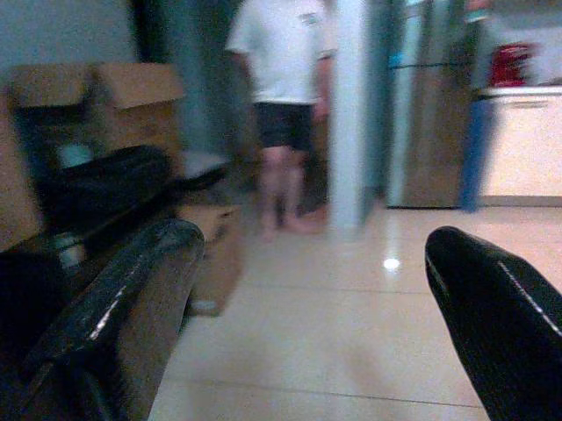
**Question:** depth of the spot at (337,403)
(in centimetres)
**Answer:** 92.9 centimetres

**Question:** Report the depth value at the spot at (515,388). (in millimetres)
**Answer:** 68 millimetres

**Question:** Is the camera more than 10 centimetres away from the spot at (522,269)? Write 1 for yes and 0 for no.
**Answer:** 0

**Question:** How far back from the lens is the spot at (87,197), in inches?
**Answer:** 33.6 inches

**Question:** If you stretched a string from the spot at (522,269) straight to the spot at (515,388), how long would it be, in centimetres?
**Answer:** 2.3 centimetres

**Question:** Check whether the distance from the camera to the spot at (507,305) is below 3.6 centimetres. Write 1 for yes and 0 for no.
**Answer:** 0

